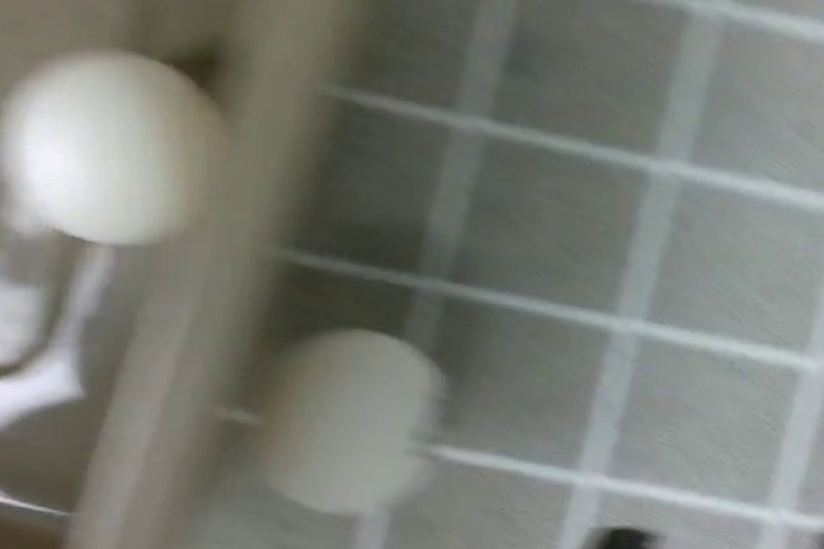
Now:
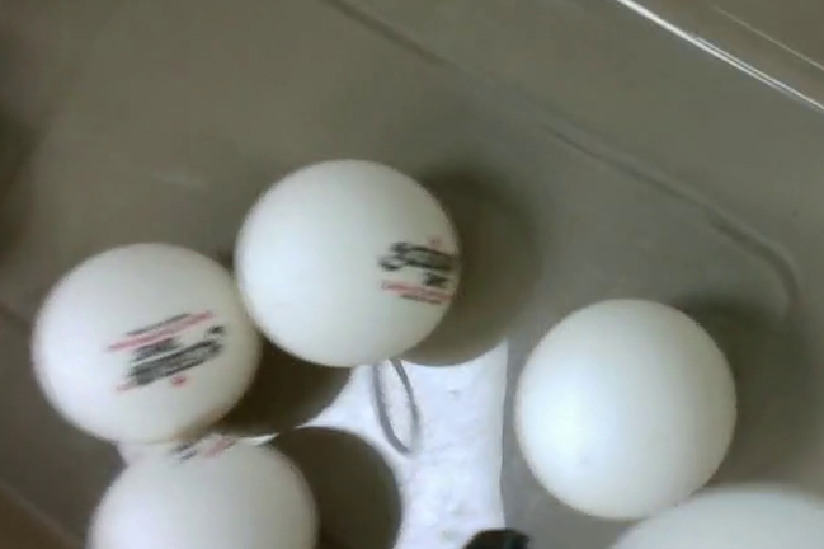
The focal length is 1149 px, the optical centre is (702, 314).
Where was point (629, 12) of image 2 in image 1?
out of view
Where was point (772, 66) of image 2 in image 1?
out of view
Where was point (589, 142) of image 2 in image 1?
out of view
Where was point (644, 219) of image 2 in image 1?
out of view
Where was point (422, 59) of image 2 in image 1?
out of view
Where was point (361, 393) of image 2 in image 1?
out of view
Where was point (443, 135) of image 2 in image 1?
out of view
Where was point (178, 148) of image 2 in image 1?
out of view
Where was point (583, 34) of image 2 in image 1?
out of view
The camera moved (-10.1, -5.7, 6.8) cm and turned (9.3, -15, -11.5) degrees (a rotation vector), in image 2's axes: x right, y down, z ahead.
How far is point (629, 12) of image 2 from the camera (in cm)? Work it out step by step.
Match in image 1: out of view, so can't triangulate
Estimated depth ≈ 24.4 cm
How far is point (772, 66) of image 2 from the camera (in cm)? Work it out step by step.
Match in image 1: out of view, so can't triangulate
Estimated depth ≈ 23.7 cm
